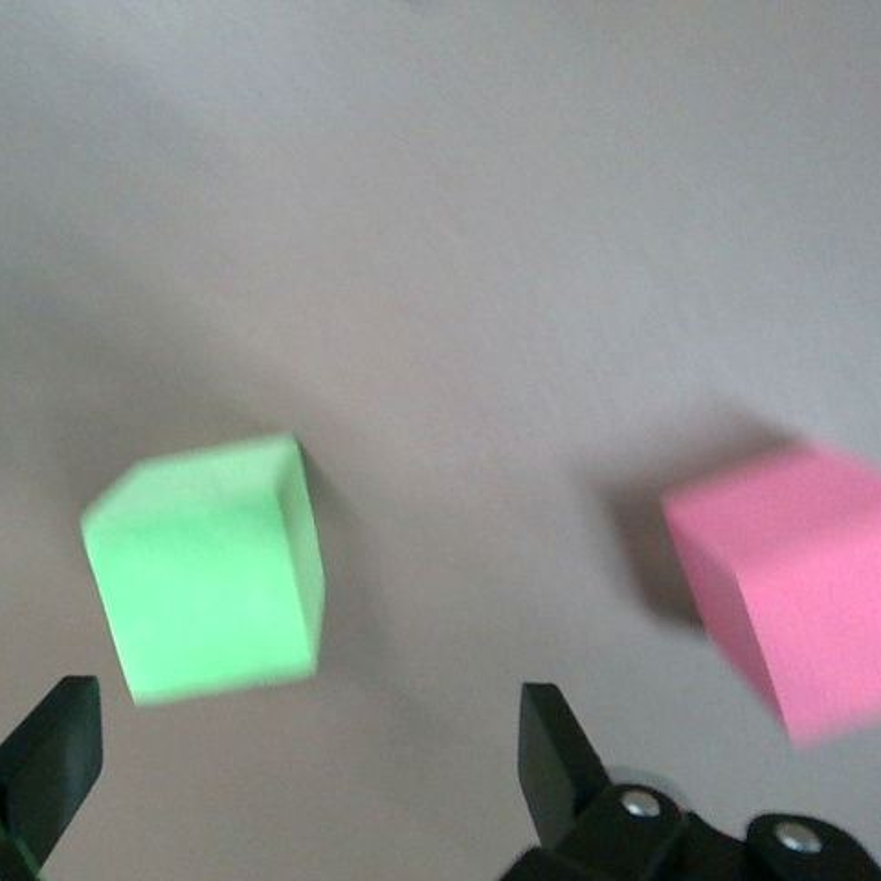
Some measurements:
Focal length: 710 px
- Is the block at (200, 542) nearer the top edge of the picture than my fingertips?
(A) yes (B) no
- (A)
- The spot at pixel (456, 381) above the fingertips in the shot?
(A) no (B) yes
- (B)
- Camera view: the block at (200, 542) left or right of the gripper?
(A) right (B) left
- (B)
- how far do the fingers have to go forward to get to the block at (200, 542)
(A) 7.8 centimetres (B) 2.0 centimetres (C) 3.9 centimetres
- (C)
